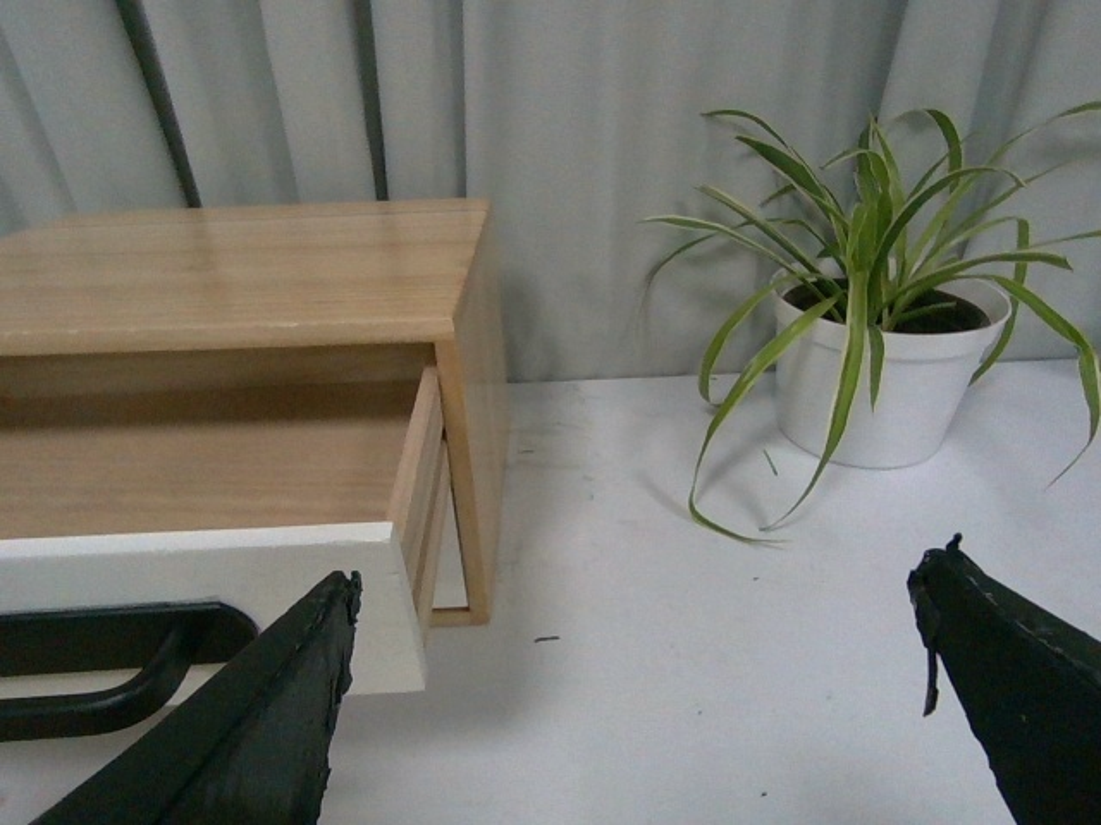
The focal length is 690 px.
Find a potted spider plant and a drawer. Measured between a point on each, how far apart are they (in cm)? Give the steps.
Potted spider plant: at (878, 353), depth ≈ 47.5 cm
Drawer: at (238, 476), depth ≈ 38.0 cm
Offset in the image plane ≈ 41.0 cm
Depth offset = 47.5 - 38.0 = 9.5 cm
Straight-line distance = sqrt(offset in the image plane^2 + depth offset^2) = sqrt(41.0^2 + 9.5^2) = 42.1 cm
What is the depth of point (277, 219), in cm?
52.4
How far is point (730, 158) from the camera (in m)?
0.606
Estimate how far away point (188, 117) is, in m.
0.560
